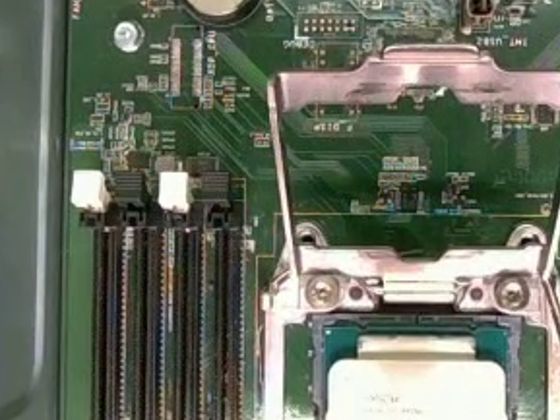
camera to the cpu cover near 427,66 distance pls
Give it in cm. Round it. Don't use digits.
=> fourteen centimetres
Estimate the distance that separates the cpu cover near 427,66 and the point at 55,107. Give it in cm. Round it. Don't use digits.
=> eleven centimetres
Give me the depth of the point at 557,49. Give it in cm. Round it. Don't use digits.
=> nineteen centimetres
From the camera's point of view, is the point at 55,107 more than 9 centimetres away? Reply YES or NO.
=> YES
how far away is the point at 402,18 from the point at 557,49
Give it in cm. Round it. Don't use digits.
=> four centimetres
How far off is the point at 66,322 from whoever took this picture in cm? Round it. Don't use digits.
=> twenty centimetres
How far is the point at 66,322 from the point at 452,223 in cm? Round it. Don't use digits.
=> ten centimetres
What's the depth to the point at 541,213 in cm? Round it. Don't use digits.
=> eighteen centimetres
